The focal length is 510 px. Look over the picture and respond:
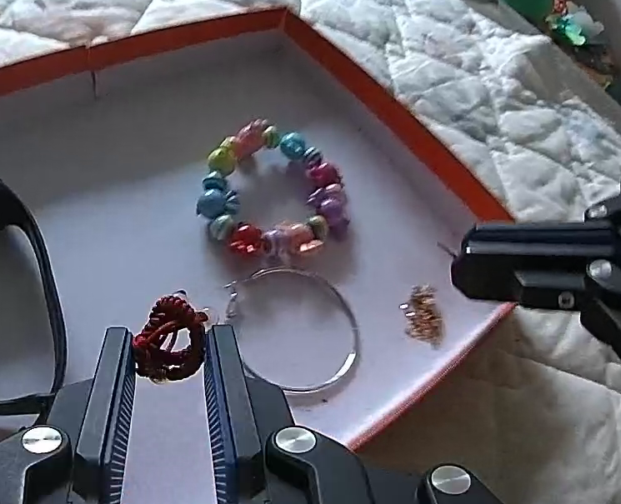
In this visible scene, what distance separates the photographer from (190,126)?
9.69 inches

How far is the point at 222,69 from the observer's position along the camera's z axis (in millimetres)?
277

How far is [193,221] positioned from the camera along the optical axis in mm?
215

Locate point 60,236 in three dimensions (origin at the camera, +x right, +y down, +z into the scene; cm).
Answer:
(-10.0, -0.5, 19.0)

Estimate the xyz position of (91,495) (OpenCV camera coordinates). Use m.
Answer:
(-0.031, 0.039, 0.068)

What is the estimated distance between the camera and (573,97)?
0.438 meters

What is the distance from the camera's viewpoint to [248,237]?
0.685 feet

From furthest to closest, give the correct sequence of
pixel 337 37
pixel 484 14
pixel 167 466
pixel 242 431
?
pixel 484 14 → pixel 337 37 → pixel 167 466 → pixel 242 431

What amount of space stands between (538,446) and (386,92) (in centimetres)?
19.2

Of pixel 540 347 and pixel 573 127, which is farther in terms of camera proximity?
pixel 573 127

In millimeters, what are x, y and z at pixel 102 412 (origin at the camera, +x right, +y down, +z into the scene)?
(-36, 30, 84)

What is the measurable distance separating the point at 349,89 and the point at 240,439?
0.234 meters

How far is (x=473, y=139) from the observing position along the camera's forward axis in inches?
12.80

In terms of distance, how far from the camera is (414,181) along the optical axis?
10.53 inches

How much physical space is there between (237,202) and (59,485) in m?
0.160

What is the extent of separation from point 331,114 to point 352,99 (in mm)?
15

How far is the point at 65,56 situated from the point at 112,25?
0.085m

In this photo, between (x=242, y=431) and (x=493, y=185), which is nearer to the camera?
(x=242, y=431)

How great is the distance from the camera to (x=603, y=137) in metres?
0.408

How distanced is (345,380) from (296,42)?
0.199 metres

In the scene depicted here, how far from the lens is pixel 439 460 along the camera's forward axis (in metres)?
0.189

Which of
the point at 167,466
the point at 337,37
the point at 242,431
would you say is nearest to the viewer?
the point at 242,431

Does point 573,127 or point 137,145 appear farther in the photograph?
point 573,127
